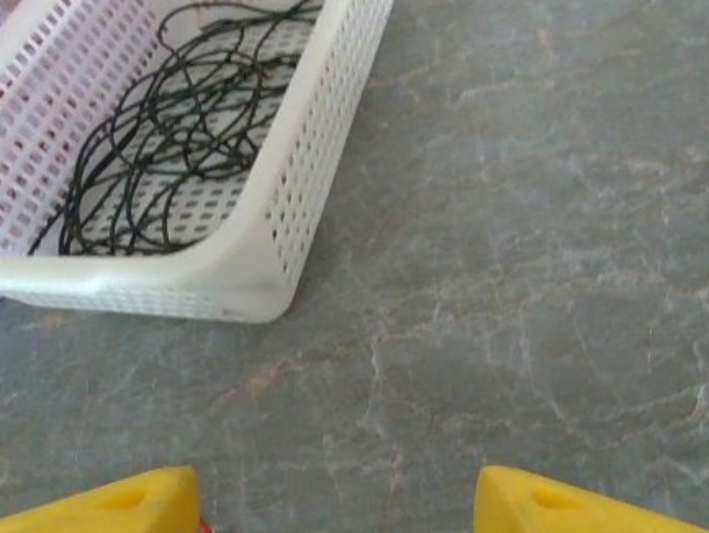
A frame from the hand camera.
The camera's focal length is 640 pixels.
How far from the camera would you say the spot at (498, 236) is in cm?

32.4 centimeters

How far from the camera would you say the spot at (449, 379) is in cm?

29.0 centimeters

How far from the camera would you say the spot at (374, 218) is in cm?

35.7 centimeters

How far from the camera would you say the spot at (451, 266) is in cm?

32.4 centimeters

